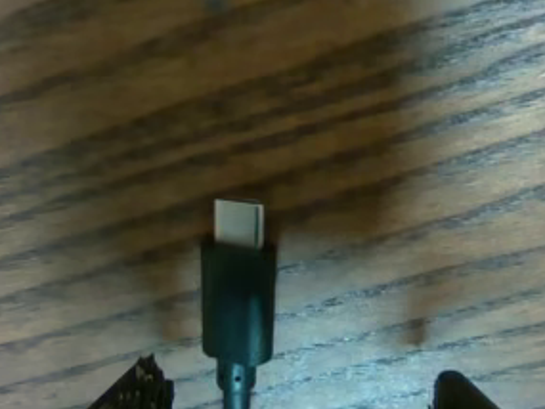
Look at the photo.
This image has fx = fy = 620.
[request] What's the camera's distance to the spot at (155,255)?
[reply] 106 millimetres
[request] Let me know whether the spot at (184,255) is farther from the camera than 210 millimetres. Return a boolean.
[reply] false
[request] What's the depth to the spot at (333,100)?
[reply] 96 millimetres
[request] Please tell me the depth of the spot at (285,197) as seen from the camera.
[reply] 102 millimetres
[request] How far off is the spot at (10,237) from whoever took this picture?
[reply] 107 millimetres
